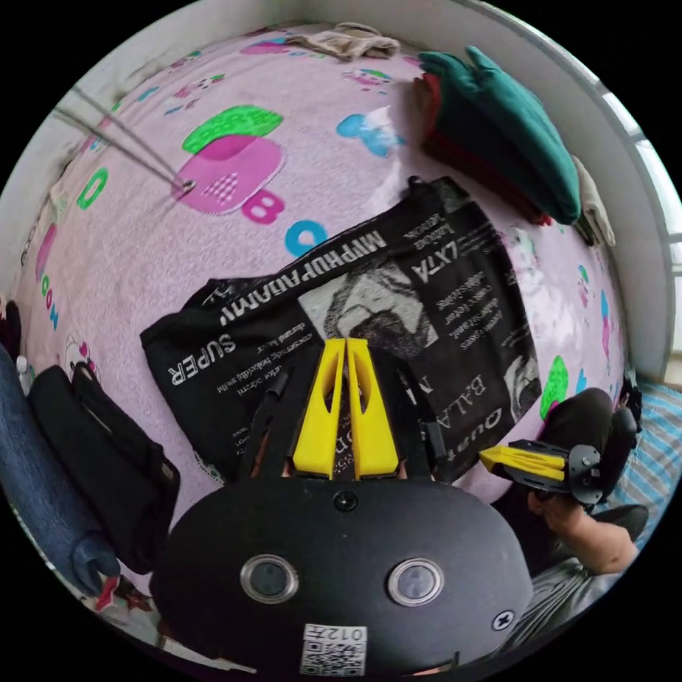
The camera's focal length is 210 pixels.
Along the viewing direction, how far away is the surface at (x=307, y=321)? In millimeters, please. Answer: 186 millimeters
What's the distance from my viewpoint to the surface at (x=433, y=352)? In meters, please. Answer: 0.207 meters
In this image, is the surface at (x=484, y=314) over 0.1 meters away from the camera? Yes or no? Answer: Yes
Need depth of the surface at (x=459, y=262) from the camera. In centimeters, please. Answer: 20.7 centimeters
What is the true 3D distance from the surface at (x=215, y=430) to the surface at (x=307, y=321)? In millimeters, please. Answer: 139 millimeters
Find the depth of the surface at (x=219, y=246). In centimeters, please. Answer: 18.7 centimeters
